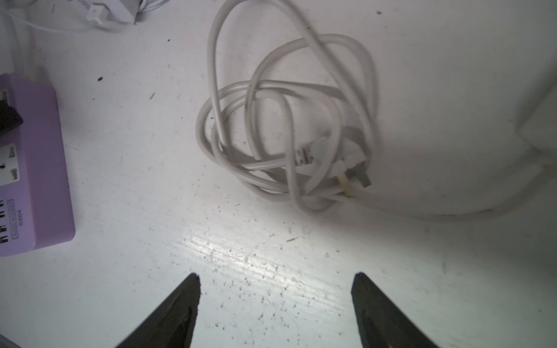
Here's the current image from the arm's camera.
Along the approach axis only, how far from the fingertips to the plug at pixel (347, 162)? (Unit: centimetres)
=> 6.2
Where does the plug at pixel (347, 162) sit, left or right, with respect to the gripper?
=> right
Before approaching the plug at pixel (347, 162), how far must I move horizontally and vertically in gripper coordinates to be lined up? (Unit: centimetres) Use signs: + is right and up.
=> 5.0, 3.1
